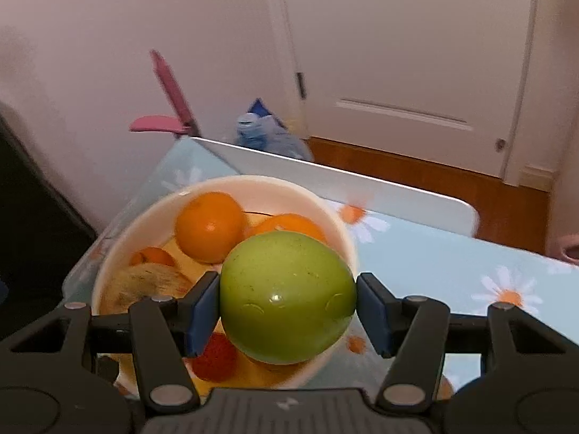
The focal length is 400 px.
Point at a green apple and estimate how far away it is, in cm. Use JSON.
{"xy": [287, 297], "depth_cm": 12.1}
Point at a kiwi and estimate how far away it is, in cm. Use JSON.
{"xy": [134, 282], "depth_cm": 24.3}
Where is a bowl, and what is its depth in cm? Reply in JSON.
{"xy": [258, 193], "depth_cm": 34.1}
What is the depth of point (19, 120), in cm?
63.1
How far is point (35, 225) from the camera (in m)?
0.54
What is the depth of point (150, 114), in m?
0.95
